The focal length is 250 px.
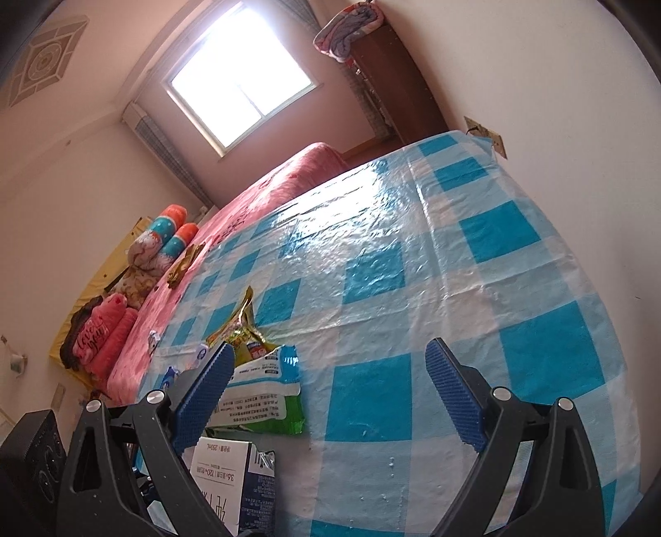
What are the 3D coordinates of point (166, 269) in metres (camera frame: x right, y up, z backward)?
(-1.428, 0.039, -1.851)

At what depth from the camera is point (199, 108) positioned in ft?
7.60

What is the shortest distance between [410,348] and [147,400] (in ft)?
0.48

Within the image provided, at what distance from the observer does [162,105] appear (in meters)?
2.13

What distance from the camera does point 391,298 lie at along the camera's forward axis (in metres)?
0.19

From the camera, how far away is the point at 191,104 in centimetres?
226.3

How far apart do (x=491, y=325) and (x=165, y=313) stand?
4.148 ft

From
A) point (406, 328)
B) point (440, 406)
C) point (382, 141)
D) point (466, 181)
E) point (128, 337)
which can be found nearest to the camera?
point (440, 406)

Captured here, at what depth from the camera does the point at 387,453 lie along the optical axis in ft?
0.37

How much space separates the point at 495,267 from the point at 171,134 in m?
3.62

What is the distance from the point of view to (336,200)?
1.217 feet

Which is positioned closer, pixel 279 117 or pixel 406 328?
pixel 406 328

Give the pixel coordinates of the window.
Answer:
[242,80]

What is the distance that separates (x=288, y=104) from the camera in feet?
7.33

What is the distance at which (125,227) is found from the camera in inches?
83.03

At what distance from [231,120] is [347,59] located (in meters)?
1.73

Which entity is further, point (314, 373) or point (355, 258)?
point (355, 258)

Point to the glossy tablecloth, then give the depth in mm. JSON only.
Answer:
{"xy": [351, 215], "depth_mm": 315}

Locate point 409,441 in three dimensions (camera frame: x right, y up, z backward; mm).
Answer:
(42, -91, -112)
